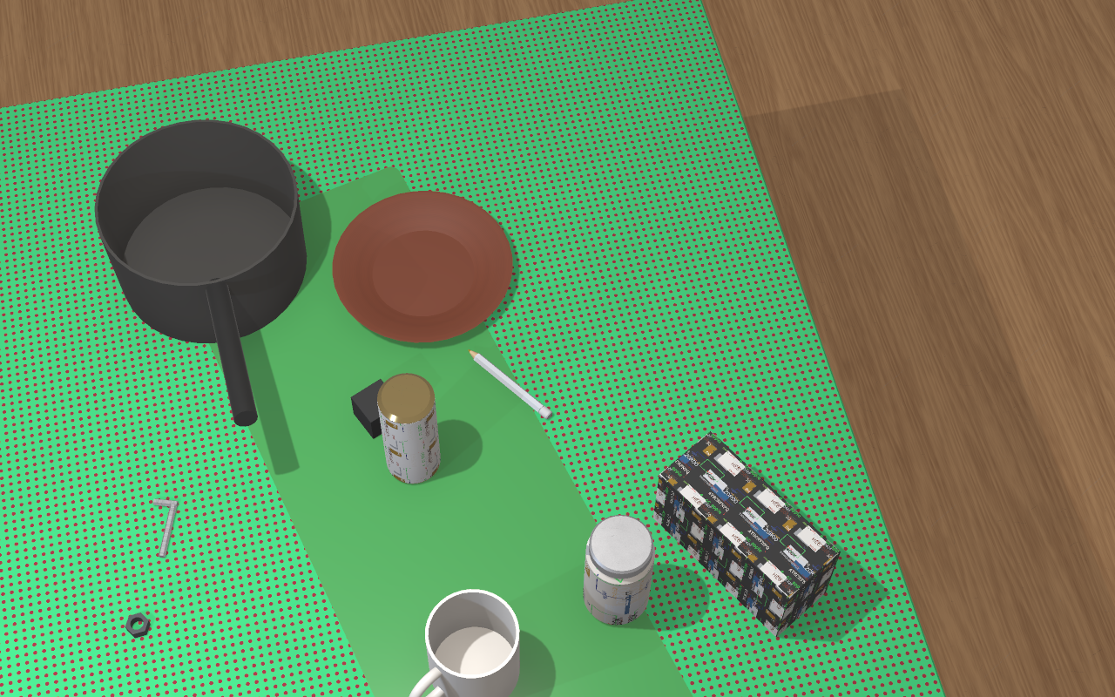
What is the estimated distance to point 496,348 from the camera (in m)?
1.858

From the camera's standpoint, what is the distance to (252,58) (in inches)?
123.67

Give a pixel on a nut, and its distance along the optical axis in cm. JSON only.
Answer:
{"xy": [135, 619], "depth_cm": 170.0}

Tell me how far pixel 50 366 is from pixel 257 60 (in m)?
1.396

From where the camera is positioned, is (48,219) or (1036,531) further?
(1036,531)

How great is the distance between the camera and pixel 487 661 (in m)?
1.686

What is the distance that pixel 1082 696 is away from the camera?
258.5cm

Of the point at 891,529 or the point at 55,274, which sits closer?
the point at 55,274

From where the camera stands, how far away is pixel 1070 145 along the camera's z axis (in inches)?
120.94

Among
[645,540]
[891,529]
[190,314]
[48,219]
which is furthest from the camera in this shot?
[891,529]

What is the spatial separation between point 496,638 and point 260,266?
427 millimetres

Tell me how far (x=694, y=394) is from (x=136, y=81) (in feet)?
5.312

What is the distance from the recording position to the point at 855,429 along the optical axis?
279.5 centimetres

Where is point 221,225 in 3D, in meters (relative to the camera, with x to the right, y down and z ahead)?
(-0.355, -0.130, 1.924)

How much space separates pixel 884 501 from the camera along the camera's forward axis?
273.5cm

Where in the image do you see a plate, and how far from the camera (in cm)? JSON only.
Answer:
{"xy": [422, 267], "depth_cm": 190.1}

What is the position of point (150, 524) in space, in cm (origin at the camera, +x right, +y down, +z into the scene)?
(-39.2, 17.0, 175.5)

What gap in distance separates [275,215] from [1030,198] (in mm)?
1535

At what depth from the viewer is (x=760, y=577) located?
5.396 feet
